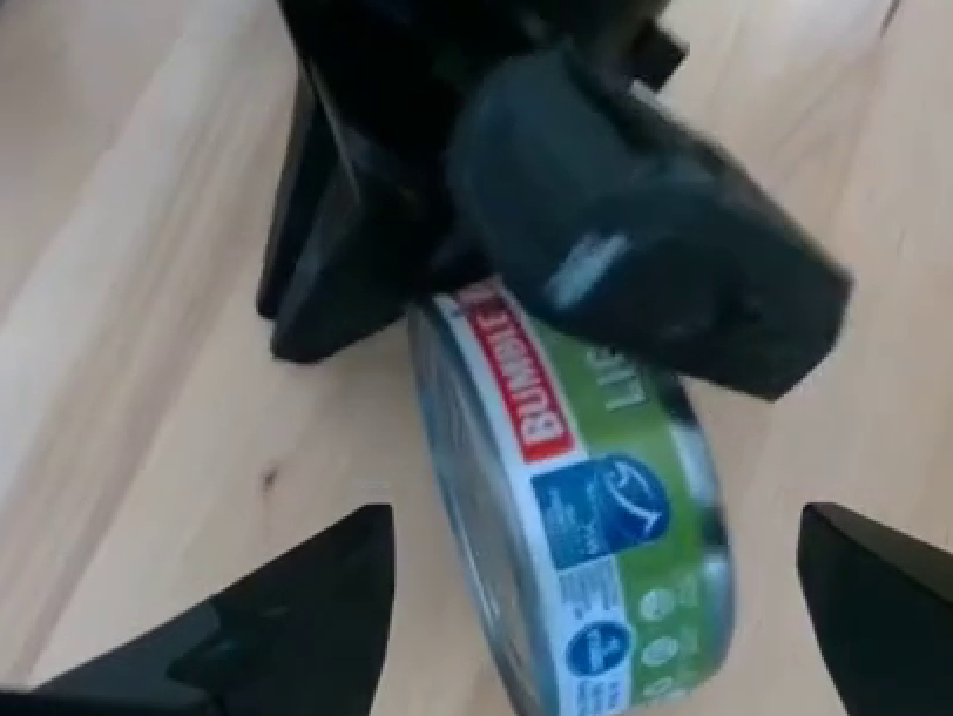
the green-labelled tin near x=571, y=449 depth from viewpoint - 11 centimetres
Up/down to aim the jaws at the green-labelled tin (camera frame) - up
